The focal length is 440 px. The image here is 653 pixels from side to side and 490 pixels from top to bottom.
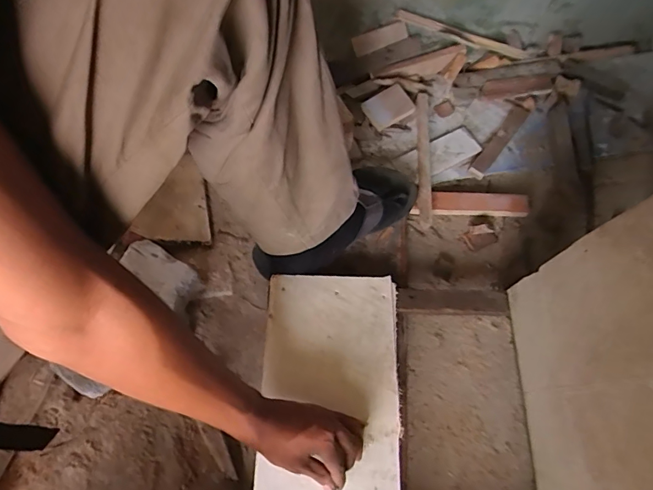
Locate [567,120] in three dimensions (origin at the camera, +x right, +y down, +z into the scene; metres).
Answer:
(0.452, -0.232, 0.824)

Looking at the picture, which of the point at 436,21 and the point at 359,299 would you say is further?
the point at 436,21

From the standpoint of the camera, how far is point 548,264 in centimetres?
53.1

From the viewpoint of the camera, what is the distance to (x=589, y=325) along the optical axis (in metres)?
0.459

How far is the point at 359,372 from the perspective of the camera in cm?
56.4

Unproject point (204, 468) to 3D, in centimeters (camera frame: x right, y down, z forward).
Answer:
(-15.7, 28.8, 56.7)

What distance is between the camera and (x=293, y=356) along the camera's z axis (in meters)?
0.567

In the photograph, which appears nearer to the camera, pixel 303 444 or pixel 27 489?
pixel 303 444

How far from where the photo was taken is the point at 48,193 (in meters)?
0.258

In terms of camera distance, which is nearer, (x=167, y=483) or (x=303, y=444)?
(x=303, y=444)

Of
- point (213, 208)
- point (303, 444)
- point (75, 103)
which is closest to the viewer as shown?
point (75, 103)

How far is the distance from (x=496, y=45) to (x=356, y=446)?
76.5cm

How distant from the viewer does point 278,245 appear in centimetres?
52.7

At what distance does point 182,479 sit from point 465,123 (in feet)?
2.389

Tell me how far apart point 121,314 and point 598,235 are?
43.4 cm

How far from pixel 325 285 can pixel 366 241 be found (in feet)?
0.386

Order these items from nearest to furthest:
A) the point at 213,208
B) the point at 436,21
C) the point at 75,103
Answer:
the point at 75,103, the point at 213,208, the point at 436,21

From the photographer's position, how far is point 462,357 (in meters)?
0.641

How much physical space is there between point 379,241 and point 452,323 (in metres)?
0.164

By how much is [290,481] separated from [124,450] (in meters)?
0.229

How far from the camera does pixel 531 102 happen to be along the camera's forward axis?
826 millimetres

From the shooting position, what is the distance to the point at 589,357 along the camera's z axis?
458 mm

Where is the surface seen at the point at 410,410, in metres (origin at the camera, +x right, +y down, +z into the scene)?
(0.116, 0.228, 0.607)
